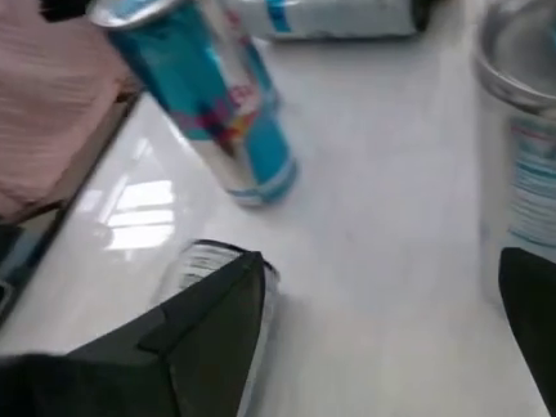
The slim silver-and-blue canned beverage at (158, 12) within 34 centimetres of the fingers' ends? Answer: Yes.
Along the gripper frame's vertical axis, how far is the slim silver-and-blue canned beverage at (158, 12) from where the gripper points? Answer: Up 6.9 centimetres.
